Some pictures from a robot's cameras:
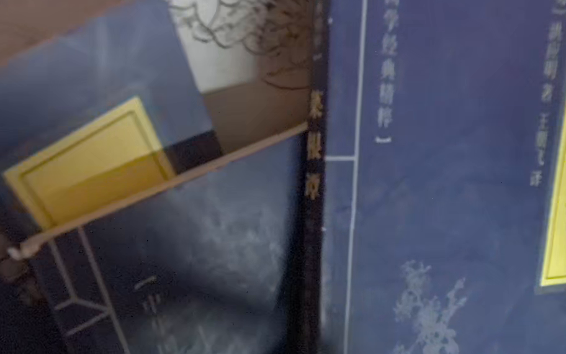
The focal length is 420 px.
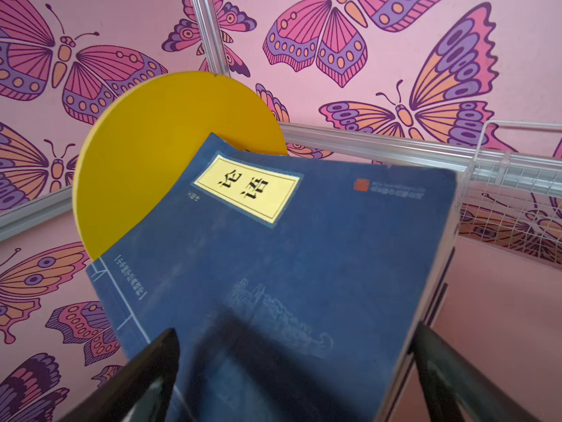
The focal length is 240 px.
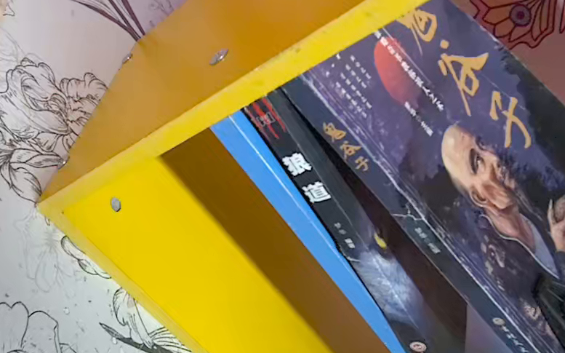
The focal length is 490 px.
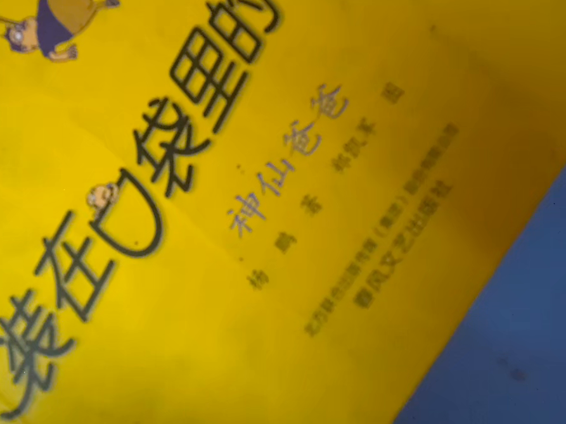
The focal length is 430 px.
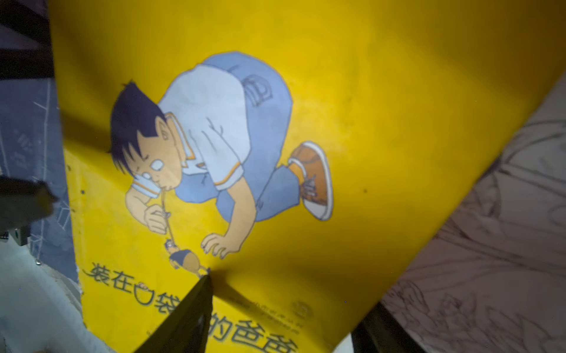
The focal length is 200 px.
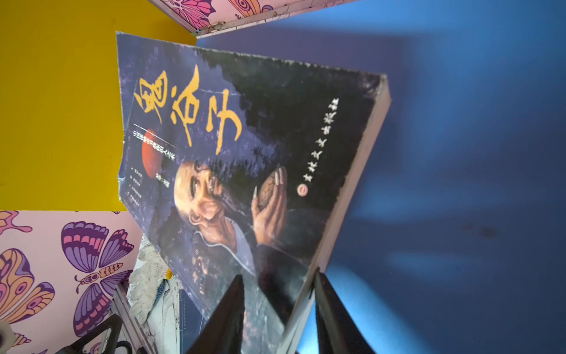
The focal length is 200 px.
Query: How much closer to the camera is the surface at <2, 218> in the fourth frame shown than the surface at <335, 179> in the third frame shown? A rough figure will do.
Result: 7in.
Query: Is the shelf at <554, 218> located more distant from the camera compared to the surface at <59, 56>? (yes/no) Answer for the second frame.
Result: No.
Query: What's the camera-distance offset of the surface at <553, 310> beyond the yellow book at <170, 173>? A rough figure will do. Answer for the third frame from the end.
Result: 4in.
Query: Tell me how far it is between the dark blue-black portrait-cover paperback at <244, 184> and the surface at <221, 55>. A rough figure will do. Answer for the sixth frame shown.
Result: 3in.
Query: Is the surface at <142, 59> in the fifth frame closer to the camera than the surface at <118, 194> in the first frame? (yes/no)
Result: Yes.
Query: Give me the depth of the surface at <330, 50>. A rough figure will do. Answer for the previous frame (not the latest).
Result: 2in.
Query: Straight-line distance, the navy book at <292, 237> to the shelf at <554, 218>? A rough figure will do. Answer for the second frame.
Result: 15in.
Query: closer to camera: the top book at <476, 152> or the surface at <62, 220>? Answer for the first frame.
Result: The surface at <62, 220>.
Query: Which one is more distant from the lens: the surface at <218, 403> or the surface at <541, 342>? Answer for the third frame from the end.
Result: The surface at <541, 342>.
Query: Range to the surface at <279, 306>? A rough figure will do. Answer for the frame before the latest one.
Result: 3in.
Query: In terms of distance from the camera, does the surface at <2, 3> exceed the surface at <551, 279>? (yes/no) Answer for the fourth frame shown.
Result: No.
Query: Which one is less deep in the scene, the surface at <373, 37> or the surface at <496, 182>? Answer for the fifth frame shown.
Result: The surface at <373, 37>.
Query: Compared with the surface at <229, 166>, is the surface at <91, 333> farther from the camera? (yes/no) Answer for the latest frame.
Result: Yes.
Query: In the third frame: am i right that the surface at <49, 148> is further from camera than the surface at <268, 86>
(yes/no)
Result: Yes.
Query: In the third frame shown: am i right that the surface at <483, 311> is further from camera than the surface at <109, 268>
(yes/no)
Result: No.
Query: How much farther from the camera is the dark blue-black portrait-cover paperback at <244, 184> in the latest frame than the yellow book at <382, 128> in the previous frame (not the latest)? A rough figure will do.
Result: 2in.
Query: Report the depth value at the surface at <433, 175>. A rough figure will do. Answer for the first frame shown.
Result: 4in.
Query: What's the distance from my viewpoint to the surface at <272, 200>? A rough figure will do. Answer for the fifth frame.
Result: 3in.
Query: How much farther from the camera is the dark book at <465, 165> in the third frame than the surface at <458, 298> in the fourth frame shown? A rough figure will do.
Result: 7in.
